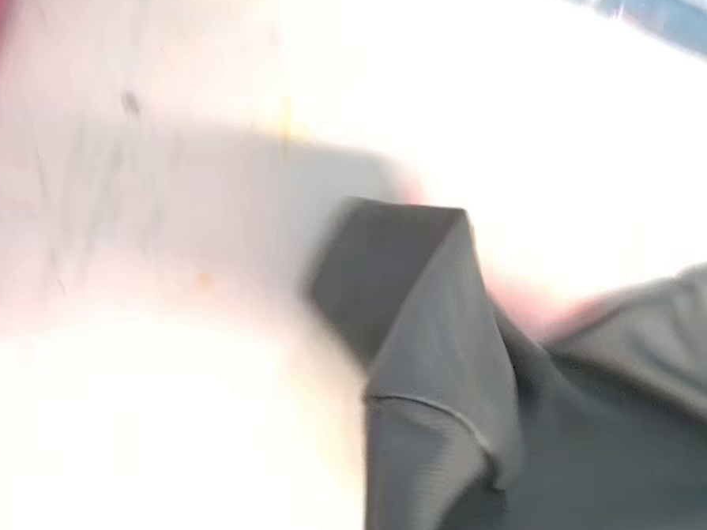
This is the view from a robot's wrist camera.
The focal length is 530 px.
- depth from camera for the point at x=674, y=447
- Close to 22.8 centimetres.
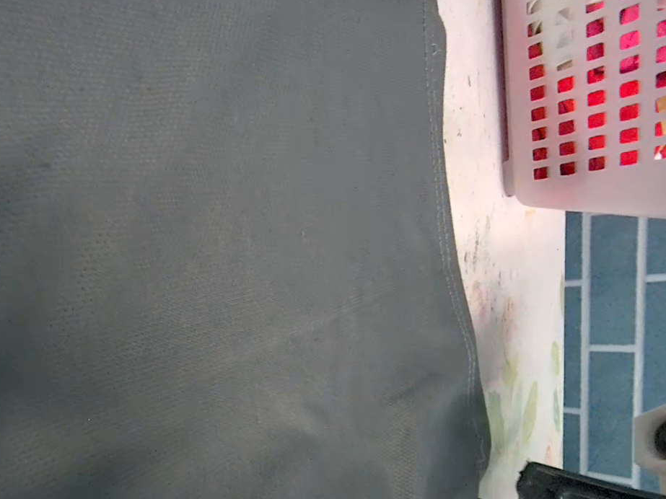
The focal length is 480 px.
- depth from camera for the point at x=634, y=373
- Close to 58.5 centimetres.
